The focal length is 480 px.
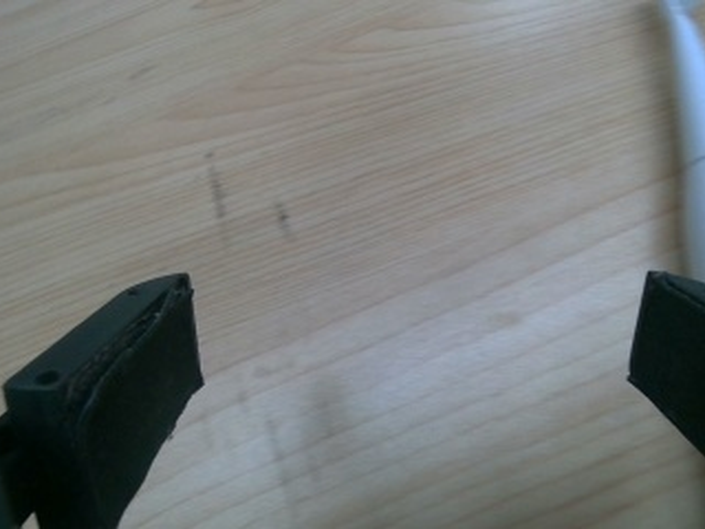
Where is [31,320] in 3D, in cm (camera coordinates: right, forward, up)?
(-11.2, 16.8, -2.0)

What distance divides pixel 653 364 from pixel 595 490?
0.051m

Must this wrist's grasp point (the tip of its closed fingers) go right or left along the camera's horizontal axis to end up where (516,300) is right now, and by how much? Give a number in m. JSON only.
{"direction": "right", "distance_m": 0.037}

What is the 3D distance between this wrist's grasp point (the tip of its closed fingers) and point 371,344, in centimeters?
3.5

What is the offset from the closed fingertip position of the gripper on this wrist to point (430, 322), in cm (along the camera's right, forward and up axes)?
(1.2, 2.9, -1.0)

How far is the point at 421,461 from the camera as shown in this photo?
129mm

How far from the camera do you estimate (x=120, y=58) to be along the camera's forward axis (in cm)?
20.9

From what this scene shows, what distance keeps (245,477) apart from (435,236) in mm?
91

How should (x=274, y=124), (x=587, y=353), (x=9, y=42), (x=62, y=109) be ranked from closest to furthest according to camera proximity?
(x=587, y=353), (x=274, y=124), (x=62, y=109), (x=9, y=42)

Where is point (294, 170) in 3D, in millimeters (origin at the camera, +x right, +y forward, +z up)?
(-21, 172, 33)

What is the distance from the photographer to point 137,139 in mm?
190

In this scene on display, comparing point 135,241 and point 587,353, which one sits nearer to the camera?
point 587,353

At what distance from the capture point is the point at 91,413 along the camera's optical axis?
6.1 centimetres

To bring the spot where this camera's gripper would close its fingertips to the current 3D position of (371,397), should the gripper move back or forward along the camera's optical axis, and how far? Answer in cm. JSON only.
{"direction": "forward", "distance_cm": 2.4}

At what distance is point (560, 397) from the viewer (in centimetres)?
12.9

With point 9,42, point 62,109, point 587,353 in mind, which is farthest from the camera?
point 9,42

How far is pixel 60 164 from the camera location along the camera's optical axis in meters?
0.192

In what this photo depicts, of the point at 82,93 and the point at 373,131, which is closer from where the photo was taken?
the point at 373,131

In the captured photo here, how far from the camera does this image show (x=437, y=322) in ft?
0.467

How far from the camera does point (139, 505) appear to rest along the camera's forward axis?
0.138 meters

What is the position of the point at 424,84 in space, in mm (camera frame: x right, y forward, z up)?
(26, 175, 66)

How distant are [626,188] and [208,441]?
14.9 cm

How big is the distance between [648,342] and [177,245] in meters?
0.144

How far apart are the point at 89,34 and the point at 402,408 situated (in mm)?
214

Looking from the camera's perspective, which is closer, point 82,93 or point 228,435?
point 228,435

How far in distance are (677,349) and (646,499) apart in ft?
0.195

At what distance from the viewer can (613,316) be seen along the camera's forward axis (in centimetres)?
13.4
